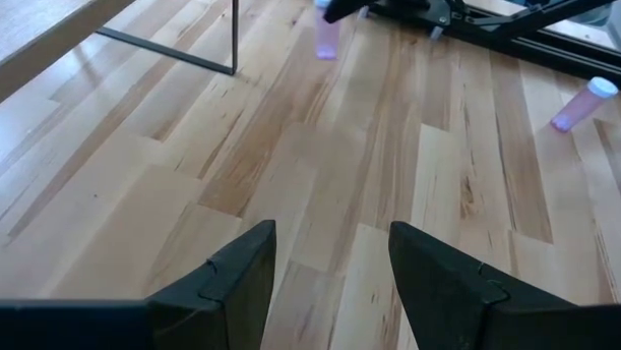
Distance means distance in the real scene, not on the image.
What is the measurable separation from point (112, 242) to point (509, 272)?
307 mm

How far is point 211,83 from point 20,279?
0.222 meters

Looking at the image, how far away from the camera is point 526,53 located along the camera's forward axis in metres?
0.466

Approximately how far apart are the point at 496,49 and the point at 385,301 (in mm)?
417

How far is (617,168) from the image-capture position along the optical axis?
36.8 centimetres

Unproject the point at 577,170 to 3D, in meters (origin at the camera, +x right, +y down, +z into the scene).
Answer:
(0.290, -0.005, 0.354)

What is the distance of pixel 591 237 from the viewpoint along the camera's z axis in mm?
303

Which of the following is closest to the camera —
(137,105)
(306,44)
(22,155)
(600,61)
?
(22,155)

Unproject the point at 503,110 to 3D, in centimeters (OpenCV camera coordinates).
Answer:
(23.2, -7.7, 39.5)

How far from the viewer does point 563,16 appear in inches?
16.60

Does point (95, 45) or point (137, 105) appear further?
point (95, 45)

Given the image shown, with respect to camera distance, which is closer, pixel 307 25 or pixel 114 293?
pixel 114 293

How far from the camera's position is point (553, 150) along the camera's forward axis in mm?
367

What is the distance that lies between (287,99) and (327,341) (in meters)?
0.229

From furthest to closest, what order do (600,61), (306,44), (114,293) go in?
(600,61) → (306,44) → (114,293)

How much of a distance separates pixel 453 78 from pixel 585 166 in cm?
17.5

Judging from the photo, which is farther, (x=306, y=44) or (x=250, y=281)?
(x=306, y=44)

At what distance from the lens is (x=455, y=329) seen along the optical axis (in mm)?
69

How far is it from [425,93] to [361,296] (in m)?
0.257

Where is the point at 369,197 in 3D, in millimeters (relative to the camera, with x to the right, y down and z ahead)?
(51, 20, 287)

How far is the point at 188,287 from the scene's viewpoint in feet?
0.203

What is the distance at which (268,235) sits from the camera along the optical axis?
91mm

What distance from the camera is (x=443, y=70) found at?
0.423m
